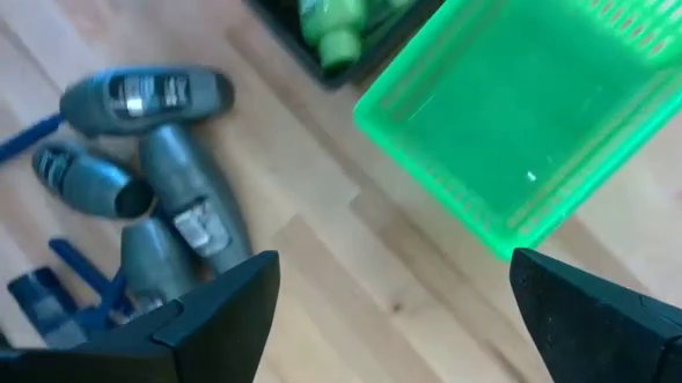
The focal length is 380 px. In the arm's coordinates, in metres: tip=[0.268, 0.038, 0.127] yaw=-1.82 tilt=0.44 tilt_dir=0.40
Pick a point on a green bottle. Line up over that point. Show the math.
Green bottle: pixel (332, 17)
Spot straight below the gripper: (443, 232)
Error right in the picture ~ -0.054 m
Error up in the picture ~ 0.117 m
Picture right, in the arm's axes = (cos(yaw), sin(yaw)) = (cos(-1.82), sin(-1.82)) = (-0.247, -0.969)
Picture up, in the arm's axes = (-sin(yaw), cos(yaw)) = (0.969, -0.247)
Move = error right * picture right + error up * picture up = -0.054 * (-0.247, -0.969) + 0.117 * (0.969, -0.247) = (0.127, 0.023) m
New position = tip + move = (0.268, 0.038) + (0.127, 0.023) = (0.395, 0.061) m
Length of the move = sqrt(0.127**2 + 0.023**2) = 0.129 m
Lined up before the move (within 0.02 m)? 0.129 >= 0.02, so no
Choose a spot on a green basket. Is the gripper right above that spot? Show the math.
Green basket: pixel (530, 87)
Spot straight below the gripper: (443, 232)
Error right in the picture ~ 0.052 m
Error up in the picture ~ 0.091 m
Picture right, in the arm's axes = (cos(yaw), sin(yaw)) = (cos(-1.82), sin(-1.82)) = (-0.247, -0.969)
Picture up, in the arm's axes = (-sin(yaw), cos(yaw)) = (0.969, -0.247)
Move = error right * picture right + error up * picture up = 0.052 * (-0.247, -0.969) + 0.091 * (0.969, -0.247) = (0.075, -0.073) m
New position = tip + move = (0.268, 0.038) + (0.075, -0.073) = (0.343, -0.035) m
Length of the move = sqrt(0.075**2 + (-0.073)**2) = 0.105 m
Lined up (within 0.02 m)? 0.105 >= 0.02, so no
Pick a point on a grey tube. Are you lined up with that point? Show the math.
Grey tube: pixel (181, 169)
Spot straight below the gripper: (443, 232)
Error right in the picture ~ -0.160 m
Error up in the picture ~ 0.040 m
Picture right, in the arm's axes = (cos(yaw), sin(yaw)) = (cos(-1.82), sin(-1.82)) = (-0.247, -0.969)
Picture up, in the arm's axes = (-sin(yaw), cos(yaw)) = (0.969, -0.247)
Move = error right * picture right + error up * picture up = -0.160 * (-0.247, -0.969) + 0.040 * (0.969, -0.247) = (0.078, 0.145) m
New position = tip + move = (0.268, 0.038) + (0.078, 0.145) = (0.346, 0.183) m
Length of the move = sqrt(0.078**2 + 0.145**2) = 0.165 m
Lined up (within 0.02 m)? 0.165 >= 0.02, so no
